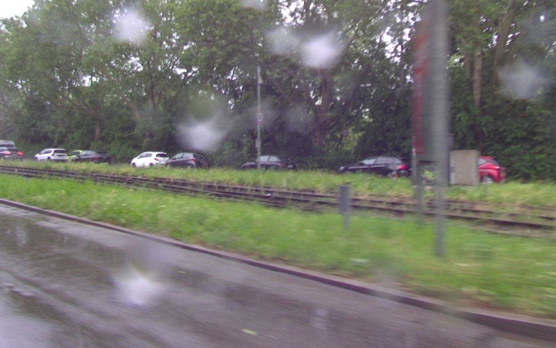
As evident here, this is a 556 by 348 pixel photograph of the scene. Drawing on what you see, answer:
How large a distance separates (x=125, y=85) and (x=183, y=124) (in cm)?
619

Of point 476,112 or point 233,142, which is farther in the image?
point 233,142

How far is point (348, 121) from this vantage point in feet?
102

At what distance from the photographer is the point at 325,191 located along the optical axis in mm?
16918

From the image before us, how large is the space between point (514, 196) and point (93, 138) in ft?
174

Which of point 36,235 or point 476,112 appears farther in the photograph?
point 476,112

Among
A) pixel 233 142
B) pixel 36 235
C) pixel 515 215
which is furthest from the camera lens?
pixel 233 142

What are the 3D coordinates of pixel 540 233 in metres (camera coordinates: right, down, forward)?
(6.14, 1.34, 11.03)

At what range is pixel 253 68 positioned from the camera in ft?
90.5

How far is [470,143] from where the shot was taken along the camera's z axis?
27.2m

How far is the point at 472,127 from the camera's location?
26.6m

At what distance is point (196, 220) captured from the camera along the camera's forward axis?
8100mm

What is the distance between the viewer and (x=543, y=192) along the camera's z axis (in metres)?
13.2

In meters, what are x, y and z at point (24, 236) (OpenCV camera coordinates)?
(-6.95, 1.64, 13.02)

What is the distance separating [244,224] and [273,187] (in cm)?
971

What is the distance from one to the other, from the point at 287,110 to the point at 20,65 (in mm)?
29480

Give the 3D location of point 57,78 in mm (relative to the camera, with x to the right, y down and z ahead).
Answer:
(-26564, -11182, 55869)

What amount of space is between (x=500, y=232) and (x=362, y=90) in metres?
20.3

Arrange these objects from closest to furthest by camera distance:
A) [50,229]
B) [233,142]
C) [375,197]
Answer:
[50,229]
[375,197]
[233,142]

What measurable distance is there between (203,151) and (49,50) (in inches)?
815

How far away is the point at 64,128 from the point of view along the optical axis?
61.5 metres

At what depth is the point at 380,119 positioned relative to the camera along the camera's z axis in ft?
97.7

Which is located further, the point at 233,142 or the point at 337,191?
the point at 233,142
